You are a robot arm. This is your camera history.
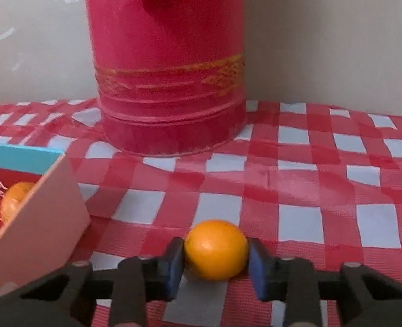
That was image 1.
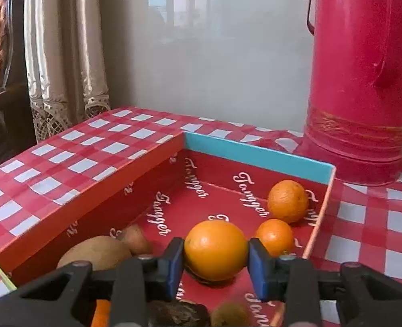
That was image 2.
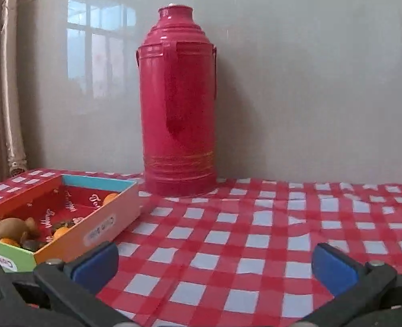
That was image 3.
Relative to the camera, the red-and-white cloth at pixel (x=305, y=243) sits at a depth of 37.5 cm.
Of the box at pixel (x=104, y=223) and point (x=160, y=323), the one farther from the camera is the box at pixel (x=104, y=223).
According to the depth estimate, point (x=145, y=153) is 58.0 cm from the camera.
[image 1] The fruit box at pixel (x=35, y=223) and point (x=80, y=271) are 7.1 cm apart.
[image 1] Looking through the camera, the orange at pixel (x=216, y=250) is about 12.9 cm away.
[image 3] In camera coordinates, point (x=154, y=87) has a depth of 52.3 cm.
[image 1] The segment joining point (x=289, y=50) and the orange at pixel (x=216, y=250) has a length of 28.6 cm.
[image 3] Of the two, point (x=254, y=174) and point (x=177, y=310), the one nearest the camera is point (x=177, y=310).
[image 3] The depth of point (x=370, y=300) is 6.3 cm.
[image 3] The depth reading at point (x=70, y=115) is 77.7 cm.
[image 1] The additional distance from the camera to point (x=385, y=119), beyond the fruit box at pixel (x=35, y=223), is 17.0 cm.
